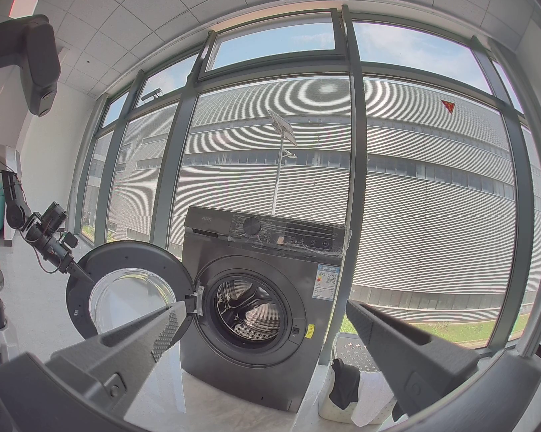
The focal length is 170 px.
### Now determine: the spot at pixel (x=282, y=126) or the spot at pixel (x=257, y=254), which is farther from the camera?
spot at pixel (x=282, y=126)

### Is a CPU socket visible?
nope

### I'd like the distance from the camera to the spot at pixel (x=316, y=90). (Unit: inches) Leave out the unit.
46.1

